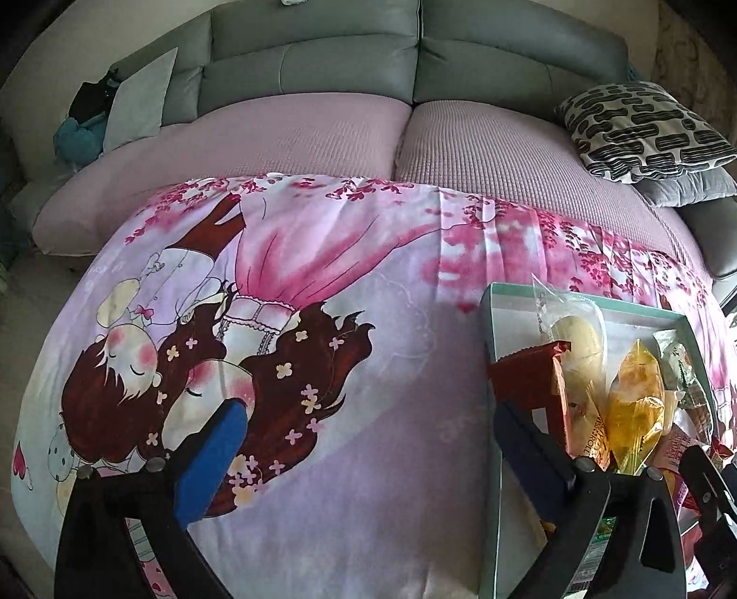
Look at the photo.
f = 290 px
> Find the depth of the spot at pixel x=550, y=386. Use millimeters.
125 mm
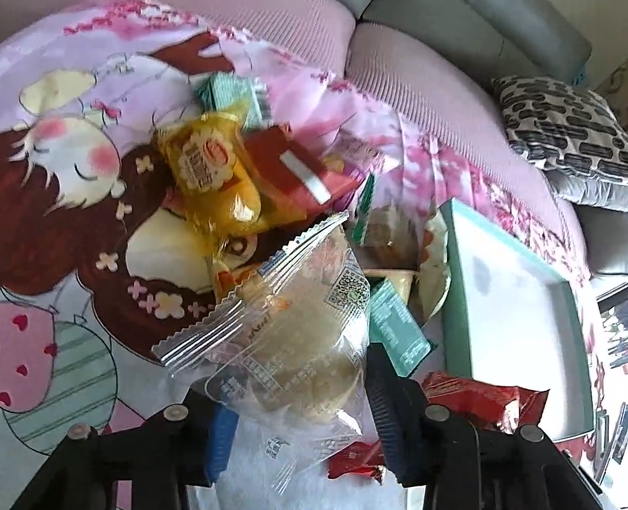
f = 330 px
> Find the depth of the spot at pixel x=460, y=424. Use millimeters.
70 mm
